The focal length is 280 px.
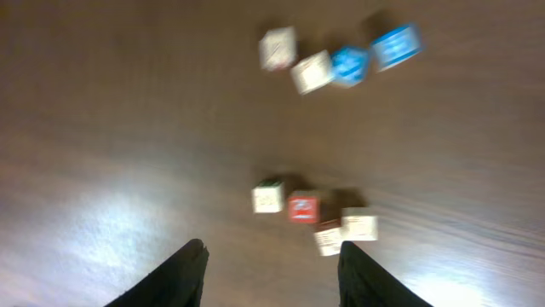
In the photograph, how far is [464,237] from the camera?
0.32 meters

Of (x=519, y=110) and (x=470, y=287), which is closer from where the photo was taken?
(x=519, y=110)

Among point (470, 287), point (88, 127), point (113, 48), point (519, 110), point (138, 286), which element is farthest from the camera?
point (88, 127)

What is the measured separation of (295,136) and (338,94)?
2.85 inches

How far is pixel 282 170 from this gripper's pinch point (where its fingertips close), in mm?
262

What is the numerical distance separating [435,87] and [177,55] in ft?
1.05

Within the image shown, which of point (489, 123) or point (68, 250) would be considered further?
point (68, 250)

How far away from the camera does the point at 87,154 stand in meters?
0.42

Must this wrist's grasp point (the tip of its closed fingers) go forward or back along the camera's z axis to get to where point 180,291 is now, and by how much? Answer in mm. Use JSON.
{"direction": "back", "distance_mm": 22}

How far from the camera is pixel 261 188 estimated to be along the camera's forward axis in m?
0.34

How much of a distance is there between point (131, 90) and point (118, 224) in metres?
0.20

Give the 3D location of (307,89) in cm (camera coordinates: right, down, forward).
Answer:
(4.2, -7.0, 30.9)

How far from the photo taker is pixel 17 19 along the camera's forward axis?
0.41 meters

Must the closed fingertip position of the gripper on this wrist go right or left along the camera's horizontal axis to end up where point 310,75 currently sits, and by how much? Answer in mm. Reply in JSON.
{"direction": "right", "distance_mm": 45}

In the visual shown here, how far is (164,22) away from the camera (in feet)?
1.20

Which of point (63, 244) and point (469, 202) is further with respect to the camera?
point (63, 244)

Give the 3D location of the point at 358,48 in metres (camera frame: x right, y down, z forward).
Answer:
(0.103, -0.121, 0.319)

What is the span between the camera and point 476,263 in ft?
1.05

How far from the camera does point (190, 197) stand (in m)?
0.39

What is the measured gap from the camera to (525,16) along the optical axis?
11.14 inches

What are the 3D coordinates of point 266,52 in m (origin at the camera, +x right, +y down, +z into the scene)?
(-0.005, -0.114, 0.314)

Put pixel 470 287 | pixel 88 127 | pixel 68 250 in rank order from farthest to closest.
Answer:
1. pixel 68 250
2. pixel 88 127
3. pixel 470 287

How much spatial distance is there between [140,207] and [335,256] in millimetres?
287

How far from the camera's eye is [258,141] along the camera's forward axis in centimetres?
35.8

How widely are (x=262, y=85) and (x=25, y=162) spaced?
1.347 ft

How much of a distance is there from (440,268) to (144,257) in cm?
40.6

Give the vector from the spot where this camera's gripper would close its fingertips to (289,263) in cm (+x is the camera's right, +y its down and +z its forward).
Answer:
(2.7, 11.4, 27.4)
